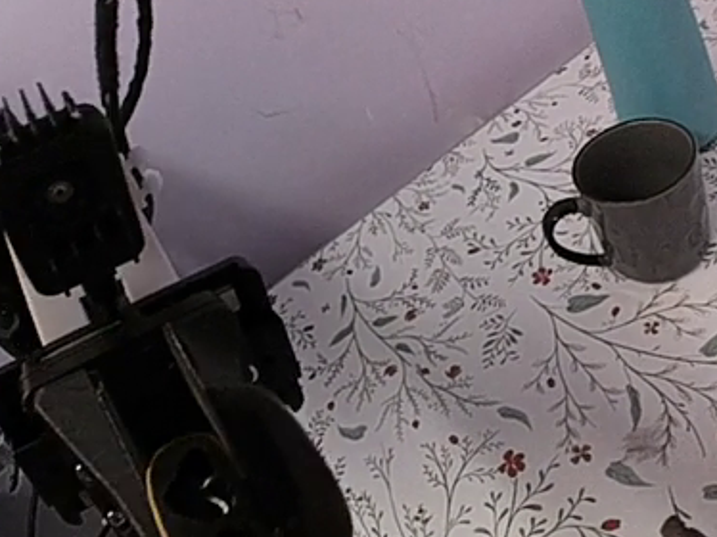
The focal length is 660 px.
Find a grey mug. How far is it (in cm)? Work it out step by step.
Position in the image: (652, 173)
Opposite edges: (625, 121), (625, 277)
Size in pixels = 277 - 121 = 156 px
Real size ≈ 11.3 cm
Distance from the camera = focal length · real size / size in pixels = 660 · 11.3 / 156 = 47.8 cm
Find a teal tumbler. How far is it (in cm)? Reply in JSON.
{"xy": [635, 2], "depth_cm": 43.4}
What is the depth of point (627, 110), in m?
0.52
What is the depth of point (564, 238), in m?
0.53
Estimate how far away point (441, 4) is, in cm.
70.9
